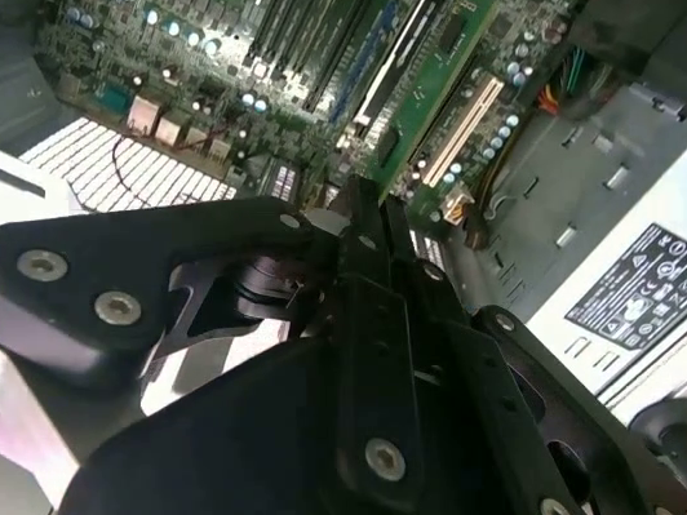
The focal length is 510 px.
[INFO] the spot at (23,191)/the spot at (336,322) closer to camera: the spot at (336,322)
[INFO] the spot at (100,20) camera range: 0.330 metres
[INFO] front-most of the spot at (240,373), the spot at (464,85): the spot at (240,373)
